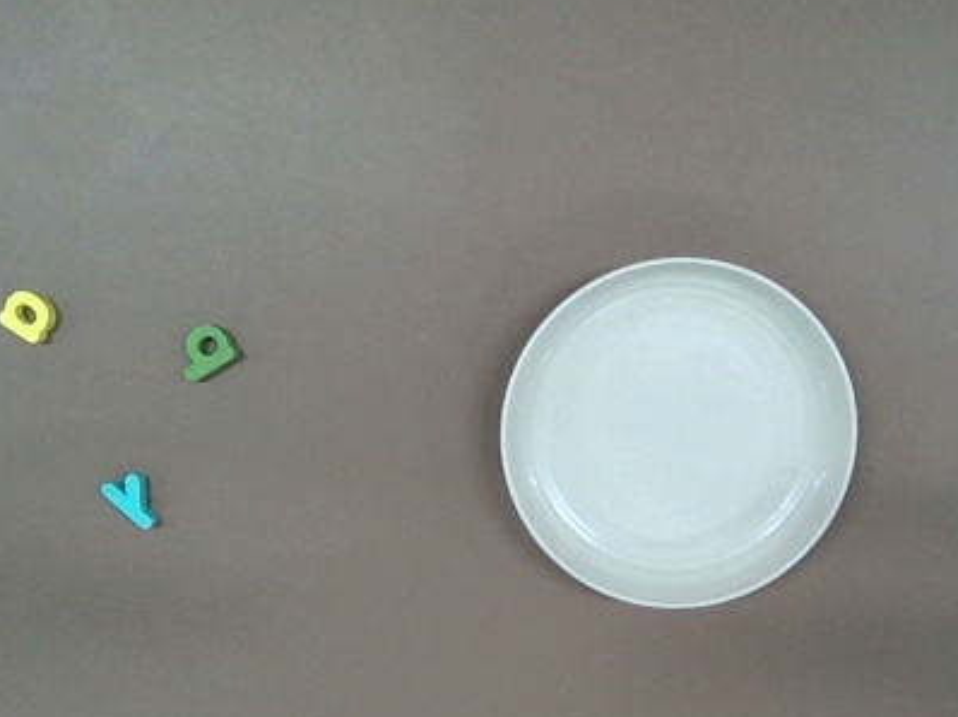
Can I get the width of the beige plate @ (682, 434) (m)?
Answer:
The beige plate @ (682, 434) is approximately 0.200 m in width.
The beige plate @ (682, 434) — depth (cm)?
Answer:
The beige plate @ (682, 434) sits 53.9 cm from the camera.
